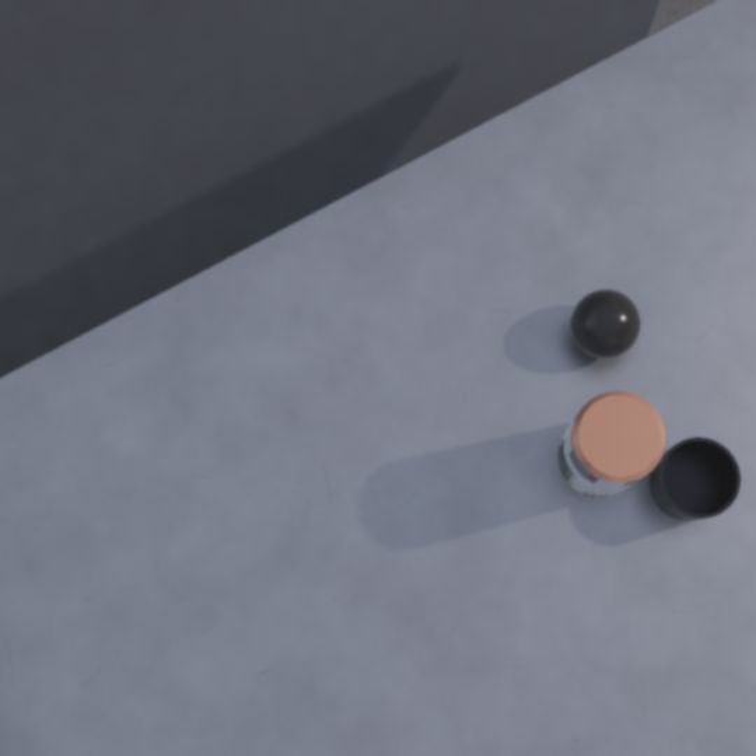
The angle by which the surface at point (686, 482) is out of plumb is 90°.
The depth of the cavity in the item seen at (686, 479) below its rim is 4.7cm.
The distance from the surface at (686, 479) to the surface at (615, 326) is 13.9cm.
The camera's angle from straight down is 12°.
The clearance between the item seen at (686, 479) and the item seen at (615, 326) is 8.4cm.
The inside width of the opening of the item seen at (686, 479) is 5.7cm.
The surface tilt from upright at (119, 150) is 0°.
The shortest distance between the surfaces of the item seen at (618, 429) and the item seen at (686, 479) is 1.0cm.
